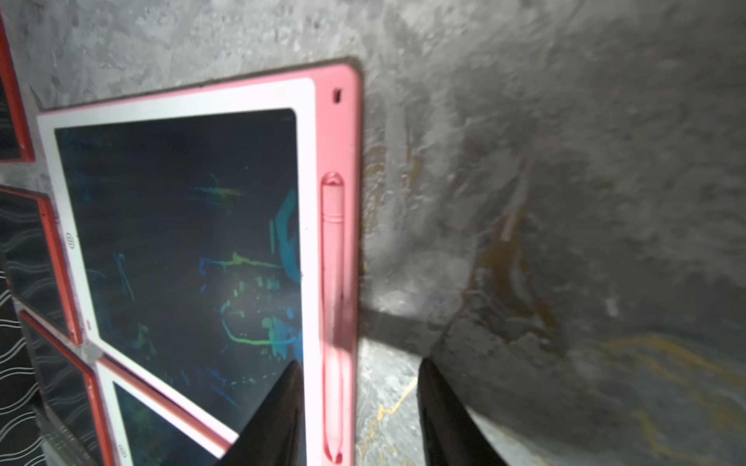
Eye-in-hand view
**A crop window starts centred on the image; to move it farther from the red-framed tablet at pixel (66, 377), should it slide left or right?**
right

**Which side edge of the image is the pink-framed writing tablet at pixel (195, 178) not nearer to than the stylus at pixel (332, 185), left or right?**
right

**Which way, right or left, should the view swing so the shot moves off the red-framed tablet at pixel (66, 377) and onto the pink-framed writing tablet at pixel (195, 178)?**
right

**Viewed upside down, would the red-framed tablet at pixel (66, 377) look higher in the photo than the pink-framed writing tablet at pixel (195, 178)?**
yes

